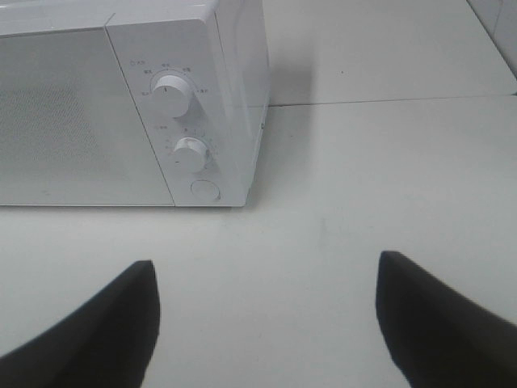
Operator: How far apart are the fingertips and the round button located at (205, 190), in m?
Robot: I'd put it at 0.373 m.
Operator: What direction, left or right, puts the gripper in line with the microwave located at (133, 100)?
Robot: I'd say left.
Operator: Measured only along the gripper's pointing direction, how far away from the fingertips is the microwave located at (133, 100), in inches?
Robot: 12.4 in along the approach axis.
